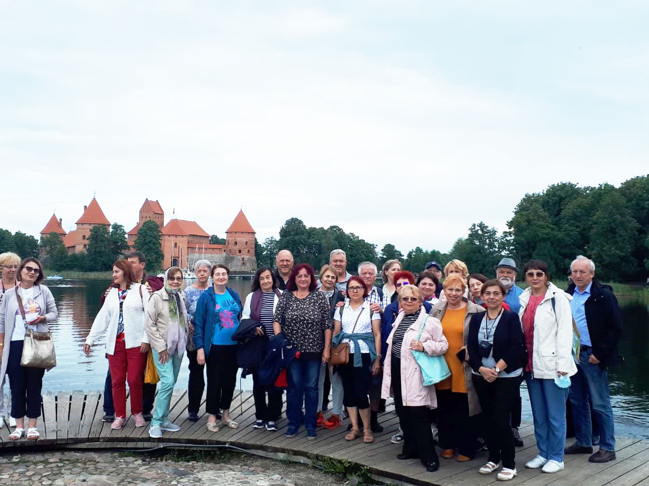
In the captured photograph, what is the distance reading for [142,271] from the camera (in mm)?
6084

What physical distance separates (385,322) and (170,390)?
6.83 feet

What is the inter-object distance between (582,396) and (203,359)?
328 cm

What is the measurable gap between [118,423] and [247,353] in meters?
1.46

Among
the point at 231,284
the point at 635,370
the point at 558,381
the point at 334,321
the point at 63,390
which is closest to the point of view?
the point at 558,381

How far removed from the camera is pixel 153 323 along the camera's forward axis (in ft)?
18.0

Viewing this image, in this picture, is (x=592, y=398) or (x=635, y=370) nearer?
(x=592, y=398)

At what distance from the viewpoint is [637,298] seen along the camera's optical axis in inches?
1579

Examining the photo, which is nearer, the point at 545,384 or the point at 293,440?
the point at 545,384

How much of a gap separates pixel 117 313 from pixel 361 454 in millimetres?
2534

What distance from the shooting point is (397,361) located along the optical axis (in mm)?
4922

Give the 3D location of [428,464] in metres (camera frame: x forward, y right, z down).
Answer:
(4.73, 0.79, 1.70)

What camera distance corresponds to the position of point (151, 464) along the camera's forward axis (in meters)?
5.33

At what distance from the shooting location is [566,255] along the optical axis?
54515 millimetres

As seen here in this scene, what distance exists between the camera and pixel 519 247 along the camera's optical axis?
184ft

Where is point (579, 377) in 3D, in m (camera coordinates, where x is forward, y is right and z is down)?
(5.09, 2.09, 1.11)

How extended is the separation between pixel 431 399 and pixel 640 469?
1693 mm

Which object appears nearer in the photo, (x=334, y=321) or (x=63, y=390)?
(x=334, y=321)

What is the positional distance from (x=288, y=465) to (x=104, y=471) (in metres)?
1.54

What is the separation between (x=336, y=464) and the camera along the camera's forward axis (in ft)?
16.4

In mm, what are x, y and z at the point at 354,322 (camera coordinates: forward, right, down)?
(5401, 260, 700)

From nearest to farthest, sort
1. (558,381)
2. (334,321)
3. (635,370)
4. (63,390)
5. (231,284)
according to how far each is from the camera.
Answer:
(558,381), (334,321), (63,390), (635,370), (231,284)

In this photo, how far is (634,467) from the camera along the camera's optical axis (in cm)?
484
